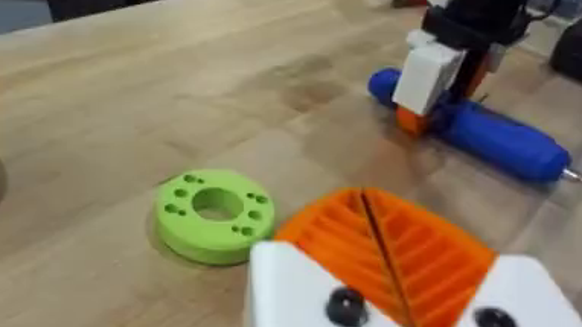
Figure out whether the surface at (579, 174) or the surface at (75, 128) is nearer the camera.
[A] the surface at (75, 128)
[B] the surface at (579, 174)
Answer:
[A]
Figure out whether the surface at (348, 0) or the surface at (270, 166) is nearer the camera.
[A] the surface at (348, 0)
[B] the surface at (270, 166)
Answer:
[B]
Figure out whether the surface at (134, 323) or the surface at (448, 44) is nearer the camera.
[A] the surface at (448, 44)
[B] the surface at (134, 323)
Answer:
[B]
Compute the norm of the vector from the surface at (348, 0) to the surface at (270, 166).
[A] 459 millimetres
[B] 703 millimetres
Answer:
[A]
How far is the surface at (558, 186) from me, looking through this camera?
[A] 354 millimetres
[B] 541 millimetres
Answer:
[B]
